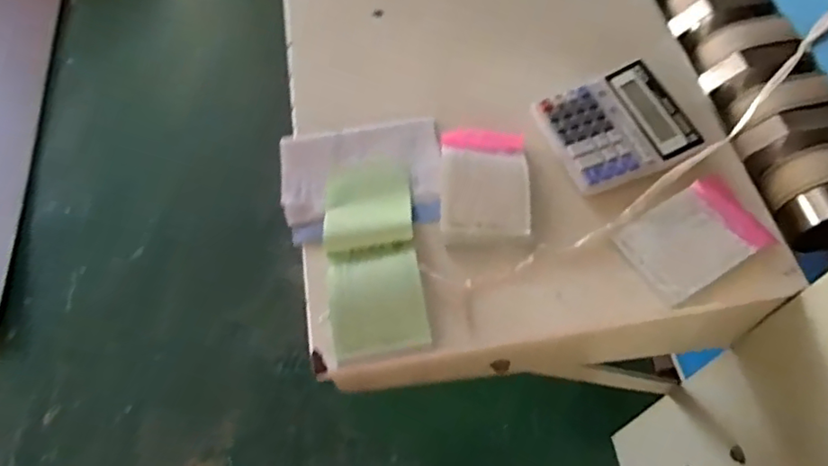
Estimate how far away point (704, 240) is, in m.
0.662
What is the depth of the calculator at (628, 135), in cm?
73.7
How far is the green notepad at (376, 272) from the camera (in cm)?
68.9
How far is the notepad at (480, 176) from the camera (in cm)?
71.8
